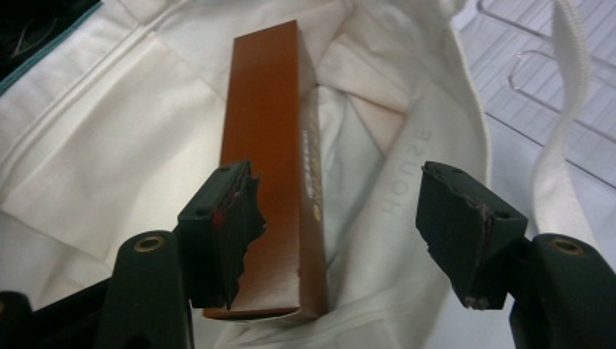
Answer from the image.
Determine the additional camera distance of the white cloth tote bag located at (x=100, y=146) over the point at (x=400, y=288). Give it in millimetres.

56 mm.

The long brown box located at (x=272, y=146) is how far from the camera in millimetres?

171 mm.

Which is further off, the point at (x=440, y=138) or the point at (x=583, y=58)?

The point at (x=440, y=138).

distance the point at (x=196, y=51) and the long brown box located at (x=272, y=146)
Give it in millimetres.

133 mm.

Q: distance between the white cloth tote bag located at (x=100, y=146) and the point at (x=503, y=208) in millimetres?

235 mm.

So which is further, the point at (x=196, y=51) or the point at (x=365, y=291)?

The point at (x=196, y=51).

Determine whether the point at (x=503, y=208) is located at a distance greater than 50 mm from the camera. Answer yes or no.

Yes.

